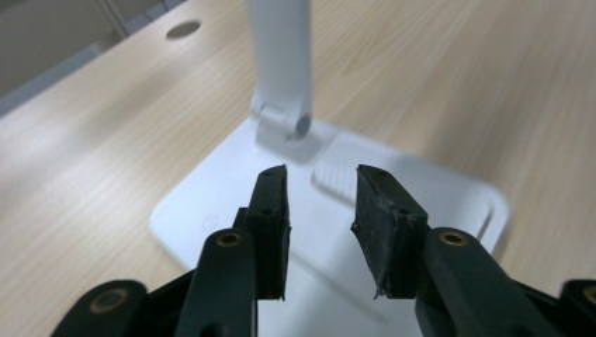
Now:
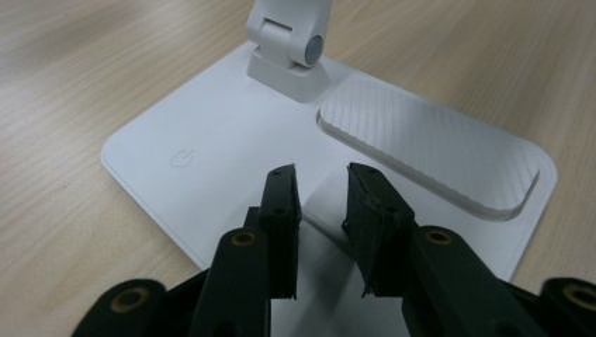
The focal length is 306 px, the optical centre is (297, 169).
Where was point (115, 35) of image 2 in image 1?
[150, 112]
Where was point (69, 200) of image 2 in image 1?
[129, 260]
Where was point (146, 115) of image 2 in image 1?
[180, 187]
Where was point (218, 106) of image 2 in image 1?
[234, 173]
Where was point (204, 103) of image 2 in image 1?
[223, 172]
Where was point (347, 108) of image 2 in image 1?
[335, 168]
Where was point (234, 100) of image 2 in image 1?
[246, 167]
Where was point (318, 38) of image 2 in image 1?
[304, 118]
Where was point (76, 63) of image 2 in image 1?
[122, 141]
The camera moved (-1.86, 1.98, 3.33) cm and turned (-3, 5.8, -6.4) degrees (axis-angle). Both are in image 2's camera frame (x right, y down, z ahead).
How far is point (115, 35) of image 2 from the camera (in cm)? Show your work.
Match in image 1: (150, 112)
Lens distortion: small
Corrected for the turn = (150, 112) rotated by (3, -5.8, 6.4) degrees = (116, 73)
Parallax in y = 73 - 35 = 38 px
Pixels from centre = 73 - 169 = -96 px
Depth = (focal length * move down - pixels from centre * move ahead) / parallax = (306 * 1.98 - (-96) * 3.33) / 38 = (605.88 - (-319.68)) / 38 = 925.56 / 38 = 24.4 cm
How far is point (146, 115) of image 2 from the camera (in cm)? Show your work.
Match in image 1: (180, 187)
Lens distortion: small
Corrected for the turn = (180, 187) rotated by (3, -5.8, 6.4) degrees = (143, 156)
Parallax in y = 156 - 115 = 41 px
Pixels from centre = 156 - 169 = -13 px
Depth = (focal length * move down - pixels from centre * move ahead) / parallax = (306 * 1.98 - (-13) * 3.33) / 41 = (605.88 - (-43.29)) / 41 = 649.17 / 41 = 15.8 cm
